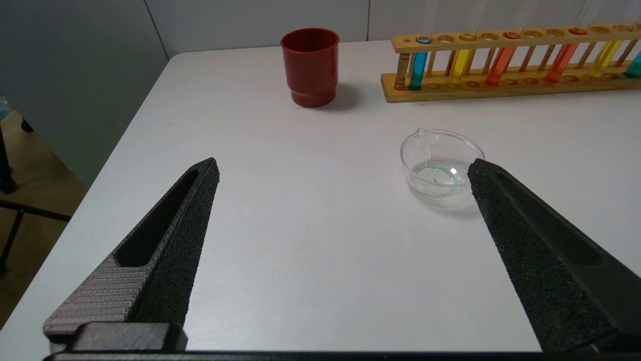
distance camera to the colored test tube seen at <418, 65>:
466 millimetres
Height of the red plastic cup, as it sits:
88 millimetres
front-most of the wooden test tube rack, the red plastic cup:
the red plastic cup
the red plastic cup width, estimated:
73 millimetres
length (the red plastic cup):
115 millimetres
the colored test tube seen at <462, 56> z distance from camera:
464 millimetres
